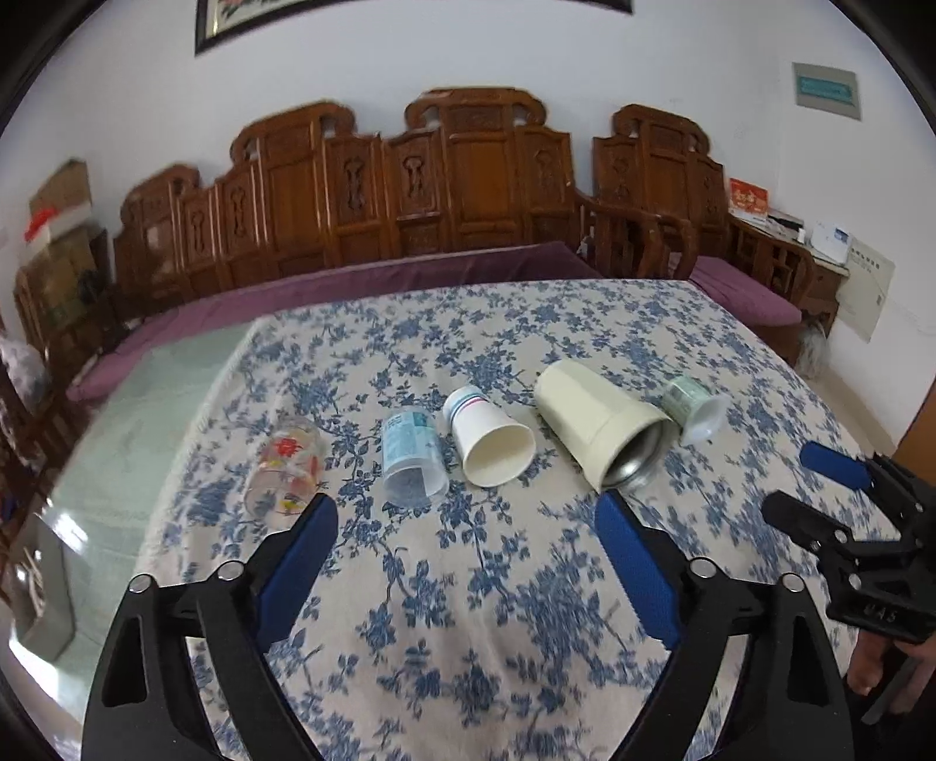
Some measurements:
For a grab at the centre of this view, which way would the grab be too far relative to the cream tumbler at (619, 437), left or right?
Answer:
Left
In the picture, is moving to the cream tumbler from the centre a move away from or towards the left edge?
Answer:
Away from
